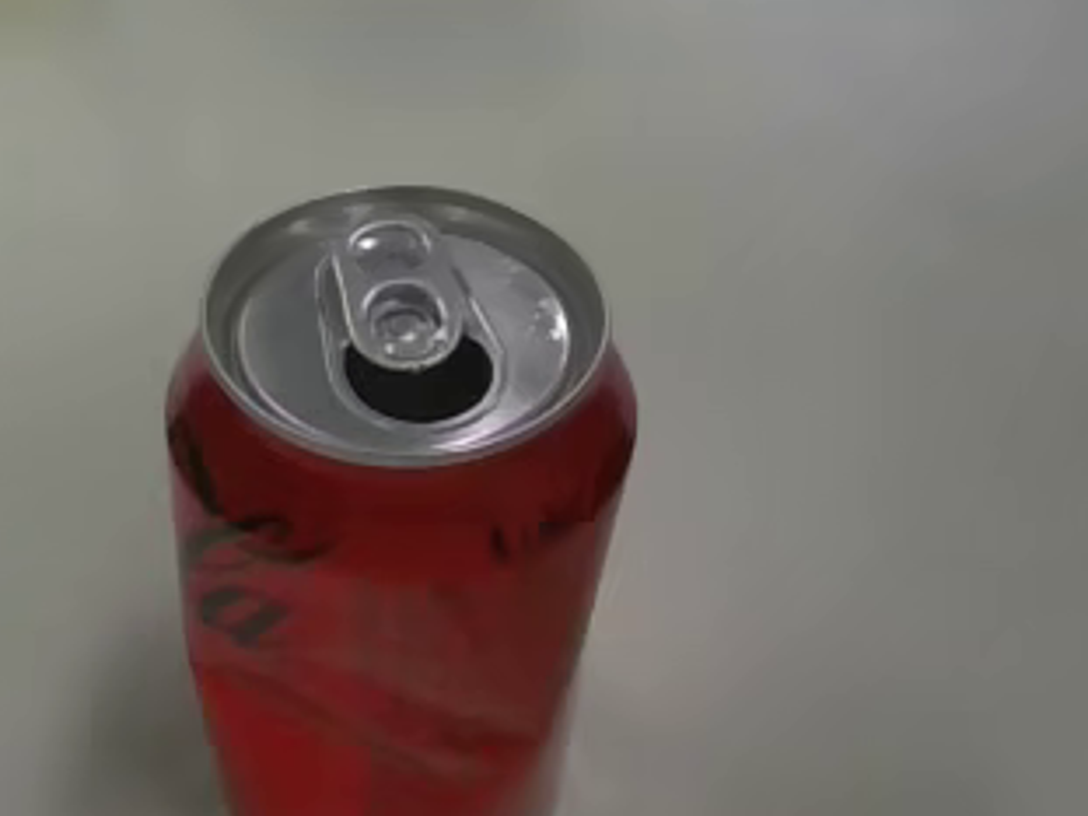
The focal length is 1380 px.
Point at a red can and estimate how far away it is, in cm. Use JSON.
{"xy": [393, 488], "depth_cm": 17.1}
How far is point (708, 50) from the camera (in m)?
0.47
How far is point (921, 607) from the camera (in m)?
0.32
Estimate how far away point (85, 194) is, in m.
0.40
